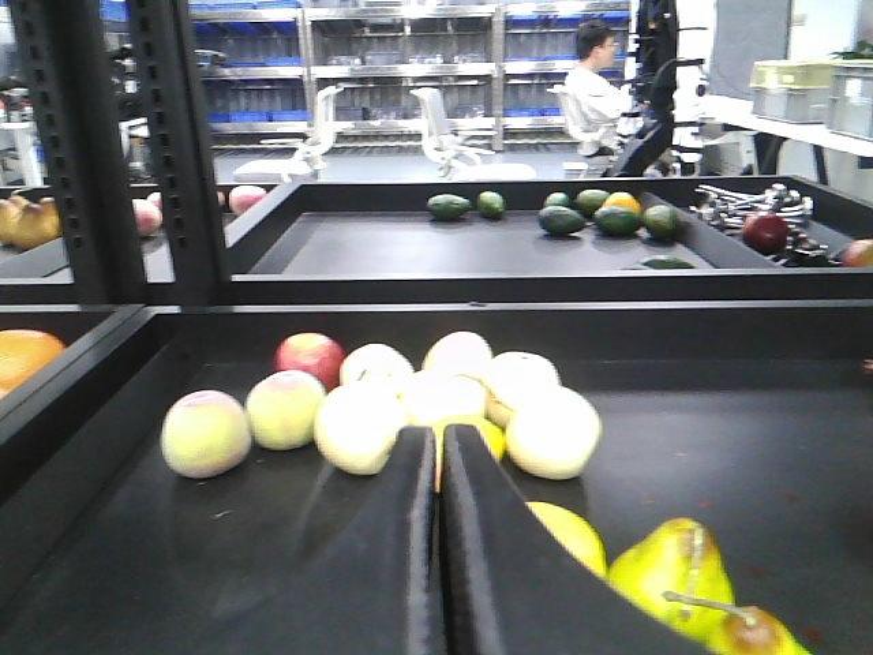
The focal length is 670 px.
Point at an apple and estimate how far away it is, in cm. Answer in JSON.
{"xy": [205, 435], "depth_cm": 59.8}
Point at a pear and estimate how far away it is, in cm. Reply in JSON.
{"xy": [677, 558], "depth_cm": 40.4}
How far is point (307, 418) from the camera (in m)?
0.65
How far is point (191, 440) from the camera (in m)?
0.59
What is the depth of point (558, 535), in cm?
45.0
